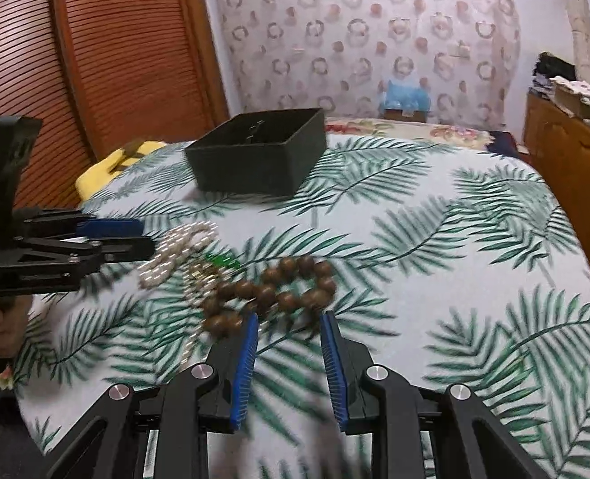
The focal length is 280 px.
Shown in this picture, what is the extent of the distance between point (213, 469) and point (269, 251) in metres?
0.158

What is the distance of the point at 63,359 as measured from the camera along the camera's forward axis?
0.148 m

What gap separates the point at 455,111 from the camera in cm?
163.3

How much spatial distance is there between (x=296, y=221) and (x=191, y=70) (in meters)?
1.349

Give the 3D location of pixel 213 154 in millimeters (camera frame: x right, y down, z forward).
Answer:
(-83, -88, 266)

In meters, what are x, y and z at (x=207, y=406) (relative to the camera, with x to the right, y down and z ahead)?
(-0.025, 0.047, 0.065)

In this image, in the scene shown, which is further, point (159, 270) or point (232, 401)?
point (159, 270)

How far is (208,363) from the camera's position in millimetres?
85

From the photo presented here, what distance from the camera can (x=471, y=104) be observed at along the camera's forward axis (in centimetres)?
153.3

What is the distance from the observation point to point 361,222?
22.4 centimetres

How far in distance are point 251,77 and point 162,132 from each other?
1327 millimetres

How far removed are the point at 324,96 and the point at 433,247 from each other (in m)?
2.124

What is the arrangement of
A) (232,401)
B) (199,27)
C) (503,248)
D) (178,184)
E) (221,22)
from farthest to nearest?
(221,22), (199,27), (178,184), (503,248), (232,401)

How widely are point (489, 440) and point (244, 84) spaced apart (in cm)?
253.6

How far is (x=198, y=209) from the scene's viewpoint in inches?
11.13

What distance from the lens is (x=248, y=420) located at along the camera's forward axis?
0.116 meters

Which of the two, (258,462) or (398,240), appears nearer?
(258,462)

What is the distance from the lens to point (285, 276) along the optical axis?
183 millimetres

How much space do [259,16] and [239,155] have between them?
220.2 cm

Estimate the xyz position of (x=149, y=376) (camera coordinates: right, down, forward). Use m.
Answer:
(-0.090, 0.084, 0.139)

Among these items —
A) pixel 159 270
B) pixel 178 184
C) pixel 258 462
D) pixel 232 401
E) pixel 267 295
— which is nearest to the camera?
pixel 232 401

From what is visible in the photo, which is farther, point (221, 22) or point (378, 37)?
point (221, 22)

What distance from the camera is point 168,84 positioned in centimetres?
104.1
